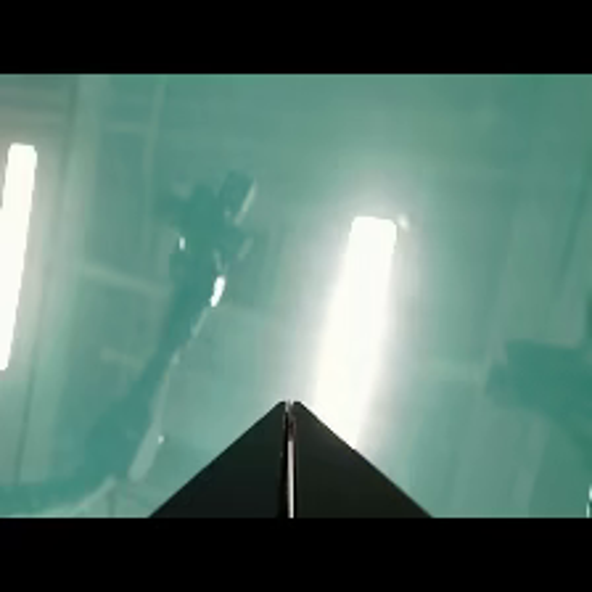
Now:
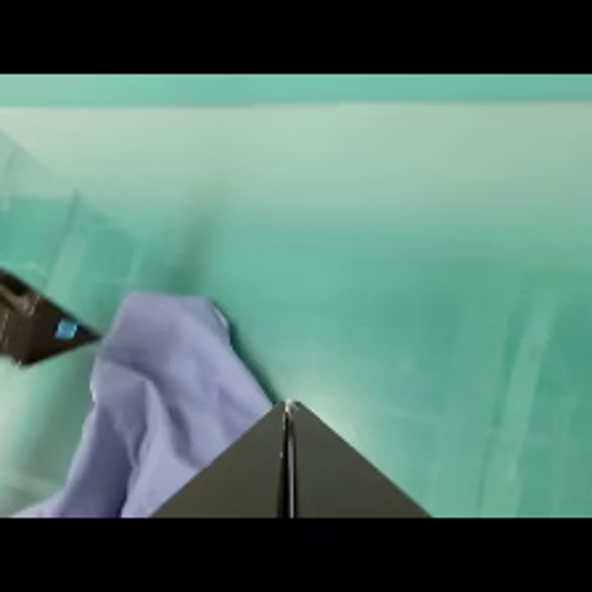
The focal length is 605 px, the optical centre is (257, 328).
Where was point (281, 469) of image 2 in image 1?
on the gripper
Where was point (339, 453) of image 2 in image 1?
on the gripper
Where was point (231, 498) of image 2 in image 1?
on the gripper
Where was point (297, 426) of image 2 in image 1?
on the gripper
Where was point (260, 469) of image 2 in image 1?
on the gripper
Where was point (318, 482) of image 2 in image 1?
on the gripper
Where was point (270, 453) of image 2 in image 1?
on the gripper
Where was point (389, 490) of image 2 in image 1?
on the gripper
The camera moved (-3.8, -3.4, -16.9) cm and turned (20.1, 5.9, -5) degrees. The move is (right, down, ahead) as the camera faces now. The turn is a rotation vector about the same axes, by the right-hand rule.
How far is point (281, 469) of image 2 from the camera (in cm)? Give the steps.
Same point in image 1: it moves with the camera, so can't triangulate
Estimated depth ≈ 12.4 cm
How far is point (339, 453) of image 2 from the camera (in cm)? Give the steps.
Same point in image 1: it moves with the camera, so can't triangulate
Estimated depth ≈ 13.4 cm
